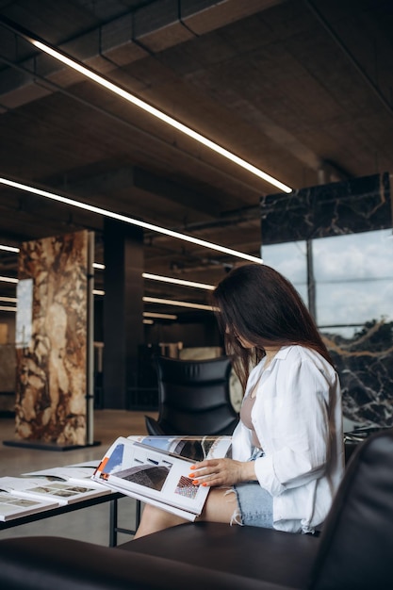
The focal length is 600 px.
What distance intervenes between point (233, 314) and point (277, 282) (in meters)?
0.15

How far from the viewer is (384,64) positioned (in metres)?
6.29

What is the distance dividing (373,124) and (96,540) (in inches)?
247

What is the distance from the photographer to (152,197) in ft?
32.4

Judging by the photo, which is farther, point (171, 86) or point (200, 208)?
point (200, 208)

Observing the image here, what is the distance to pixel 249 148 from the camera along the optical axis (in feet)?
28.0

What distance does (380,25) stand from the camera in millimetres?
5684

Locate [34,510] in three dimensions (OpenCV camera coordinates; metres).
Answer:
(-0.46, 0.61, 1.71)

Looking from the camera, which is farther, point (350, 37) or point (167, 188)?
point (167, 188)

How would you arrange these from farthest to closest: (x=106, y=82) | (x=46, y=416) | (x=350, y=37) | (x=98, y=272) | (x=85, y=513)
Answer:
(x=98, y=272), (x=46, y=416), (x=350, y=37), (x=106, y=82), (x=85, y=513)

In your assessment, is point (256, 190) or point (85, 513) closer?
point (85, 513)

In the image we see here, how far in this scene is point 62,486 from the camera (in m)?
2.02

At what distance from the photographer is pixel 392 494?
786 millimetres

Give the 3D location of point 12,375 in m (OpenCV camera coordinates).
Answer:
(-3.43, 1.50, 11.17)

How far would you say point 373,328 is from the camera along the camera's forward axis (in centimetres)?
591

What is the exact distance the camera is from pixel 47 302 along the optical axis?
24.4 feet

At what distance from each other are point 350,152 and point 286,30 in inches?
126

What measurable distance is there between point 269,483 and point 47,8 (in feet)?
16.6

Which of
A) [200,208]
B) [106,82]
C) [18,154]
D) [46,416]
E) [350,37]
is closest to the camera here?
[106,82]

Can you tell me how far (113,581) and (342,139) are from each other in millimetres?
7875

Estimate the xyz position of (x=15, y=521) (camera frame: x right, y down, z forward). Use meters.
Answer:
(-0.50, 0.62, 1.64)

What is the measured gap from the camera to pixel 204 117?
25.0 feet

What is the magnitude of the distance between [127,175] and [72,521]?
21.3ft
